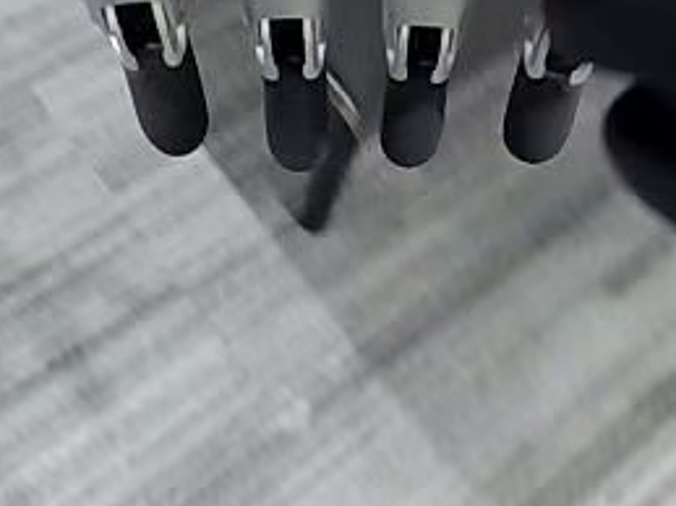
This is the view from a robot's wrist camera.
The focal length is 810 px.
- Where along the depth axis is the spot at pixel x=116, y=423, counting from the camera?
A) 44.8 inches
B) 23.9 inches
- B) 23.9 inches
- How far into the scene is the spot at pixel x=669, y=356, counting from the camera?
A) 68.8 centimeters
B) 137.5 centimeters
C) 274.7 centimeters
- A) 68.8 centimeters
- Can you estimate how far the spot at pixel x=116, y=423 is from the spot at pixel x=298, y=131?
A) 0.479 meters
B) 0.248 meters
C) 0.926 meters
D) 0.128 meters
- A) 0.479 meters
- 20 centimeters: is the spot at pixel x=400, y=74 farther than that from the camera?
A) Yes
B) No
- B) No
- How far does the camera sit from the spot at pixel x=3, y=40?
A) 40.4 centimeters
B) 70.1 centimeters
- B) 70.1 centimeters
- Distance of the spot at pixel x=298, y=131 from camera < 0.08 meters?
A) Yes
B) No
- B) No
